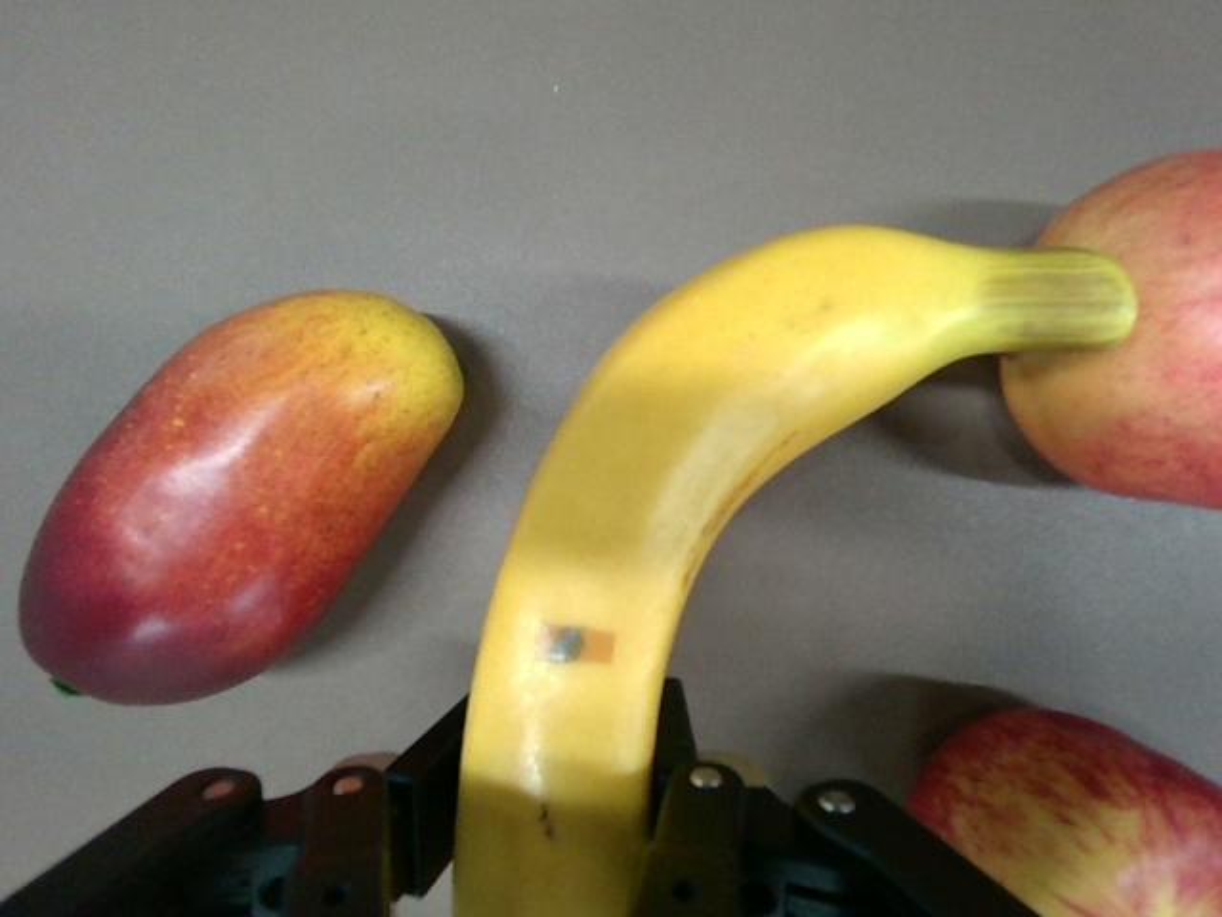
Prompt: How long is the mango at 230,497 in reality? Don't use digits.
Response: eleven centimetres

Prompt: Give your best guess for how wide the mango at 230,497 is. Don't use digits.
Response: six centimetres

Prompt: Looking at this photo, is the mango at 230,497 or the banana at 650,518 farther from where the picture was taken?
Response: the mango

